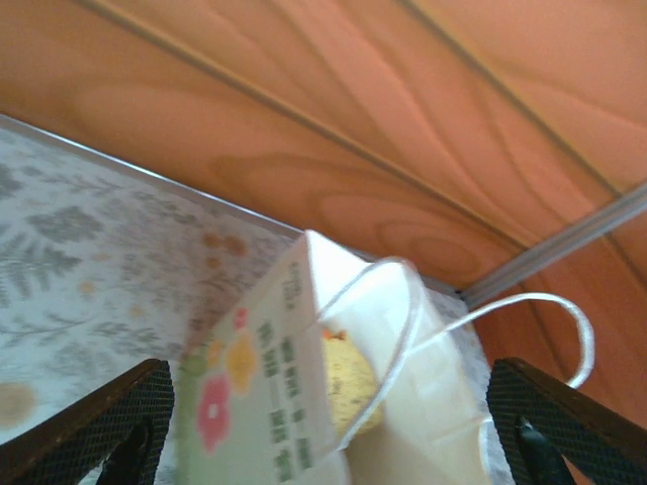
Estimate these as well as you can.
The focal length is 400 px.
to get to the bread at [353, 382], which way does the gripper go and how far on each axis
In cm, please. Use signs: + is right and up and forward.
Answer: 2.2, -19.2, 18.4
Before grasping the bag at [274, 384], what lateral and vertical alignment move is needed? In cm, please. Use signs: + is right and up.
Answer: -3.9, -14.9
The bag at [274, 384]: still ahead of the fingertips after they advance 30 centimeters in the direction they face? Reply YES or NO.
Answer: NO
